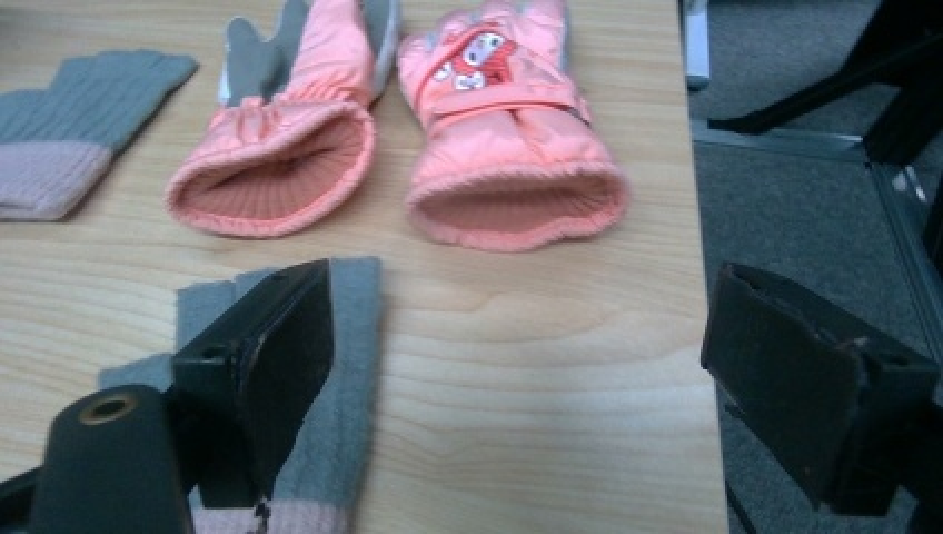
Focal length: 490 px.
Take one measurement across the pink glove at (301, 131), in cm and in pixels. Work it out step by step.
True span ≈ 12.4 cm
Endpoints: (214, 231), (371, 52)
Span in pixels = √((371 − 214)² + (231 − 52)²) = 238 px
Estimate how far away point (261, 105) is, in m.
0.243
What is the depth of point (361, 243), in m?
0.239
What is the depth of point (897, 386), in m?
0.061
